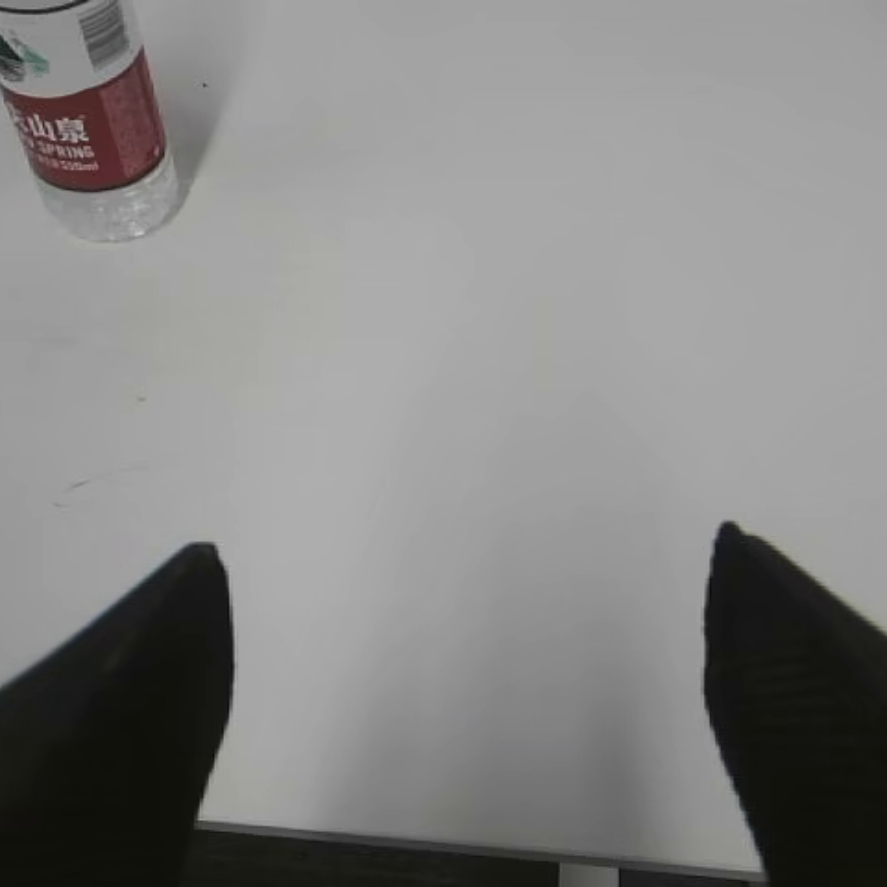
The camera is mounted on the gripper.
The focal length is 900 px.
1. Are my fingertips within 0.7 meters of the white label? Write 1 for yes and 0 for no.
1
